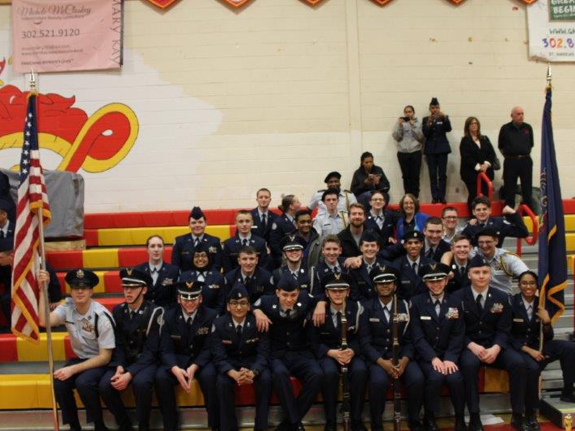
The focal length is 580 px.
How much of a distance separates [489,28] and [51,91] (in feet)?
25.9

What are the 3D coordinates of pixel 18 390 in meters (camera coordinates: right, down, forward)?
(-2.59, 1.68, 5.62)

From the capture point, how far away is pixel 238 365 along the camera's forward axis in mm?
5440

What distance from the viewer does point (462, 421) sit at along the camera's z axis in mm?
5226

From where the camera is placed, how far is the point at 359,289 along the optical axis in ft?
19.9

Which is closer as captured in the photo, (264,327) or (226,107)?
(264,327)

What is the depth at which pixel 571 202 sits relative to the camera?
9.97m

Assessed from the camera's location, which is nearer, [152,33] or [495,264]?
[495,264]

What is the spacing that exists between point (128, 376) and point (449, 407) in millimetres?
3028

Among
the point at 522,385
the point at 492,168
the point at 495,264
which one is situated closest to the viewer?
the point at 522,385

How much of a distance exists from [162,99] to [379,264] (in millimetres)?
5892

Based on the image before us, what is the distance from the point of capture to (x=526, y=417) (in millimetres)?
5262

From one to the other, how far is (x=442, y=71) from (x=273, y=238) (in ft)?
16.6

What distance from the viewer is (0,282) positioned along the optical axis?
6.53 m

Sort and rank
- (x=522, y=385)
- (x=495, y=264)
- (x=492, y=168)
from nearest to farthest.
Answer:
(x=522, y=385) < (x=495, y=264) < (x=492, y=168)

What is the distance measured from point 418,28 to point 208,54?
12.4 ft

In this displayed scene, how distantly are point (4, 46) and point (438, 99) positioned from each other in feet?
25.4

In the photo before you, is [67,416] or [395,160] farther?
[395,160]

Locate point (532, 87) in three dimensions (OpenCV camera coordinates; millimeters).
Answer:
(4417, -2303, 10540)

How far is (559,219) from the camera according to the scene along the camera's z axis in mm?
5775

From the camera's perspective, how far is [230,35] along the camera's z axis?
407 inches

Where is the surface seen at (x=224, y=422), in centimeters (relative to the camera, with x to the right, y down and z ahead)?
(-56, 183, 517)

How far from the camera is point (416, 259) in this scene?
621cm
